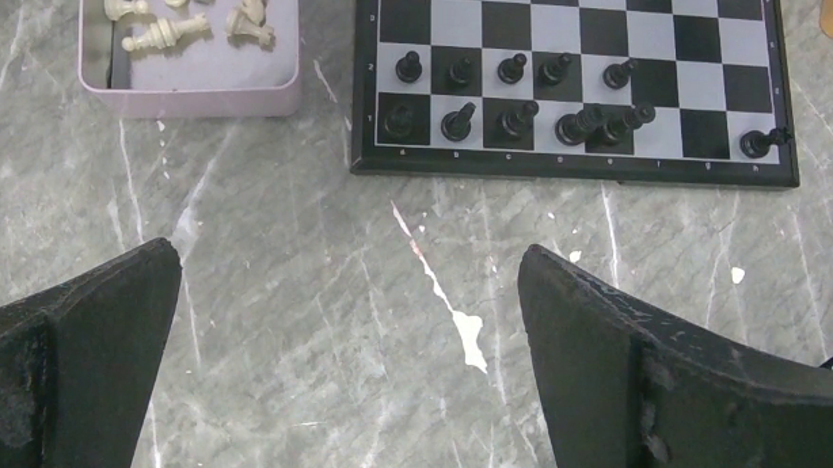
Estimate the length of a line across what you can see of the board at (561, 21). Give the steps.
Real size ≈ 28.0 cm
Edge pixels: (356, 21), (780, 21)
Apparent size = 780 - 356 = 424 px
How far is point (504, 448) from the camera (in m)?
0.335
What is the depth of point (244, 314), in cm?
33.6
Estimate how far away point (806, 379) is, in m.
0.066
